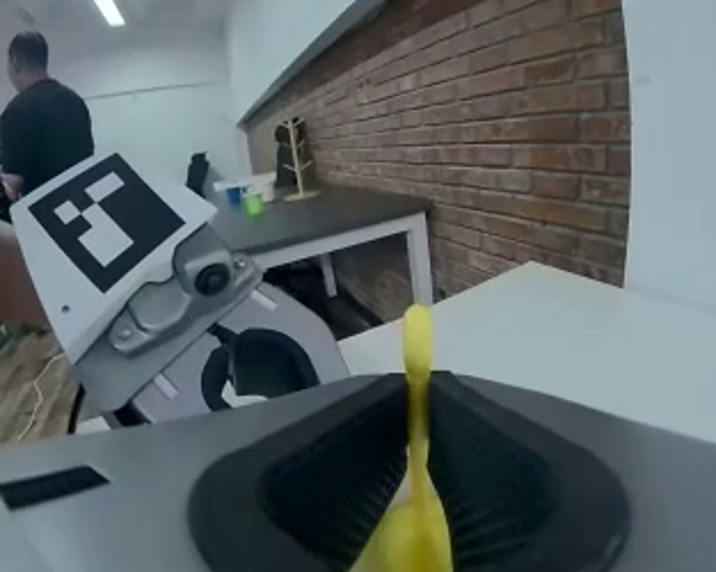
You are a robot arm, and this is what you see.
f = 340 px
Q1. Which is nearer in depth, the surface at [559, 88] or the surface at [298, 8]?
A1. The surface at [559, 88].

Q2. How much distance separates the camera from the surface at [616, 307]? Spell it out.
A2. Three hundred thirty-nine millimetres.

Q3. At what distance from the camera does the surface at [259, 204] appear? Spell it out.
A3. One thousand two hundred forty-two millimetres.

Q4. Say the depth of the surface at [131, 177]. Spell it out.
A4. One hundred sixty-one millimetres.

Q5. Taking depth into account, what's the distance between the surface at [616, 307] and the surface at [554, 191]? Spell it out.
A5. Three hundred sixty-three millimetres.

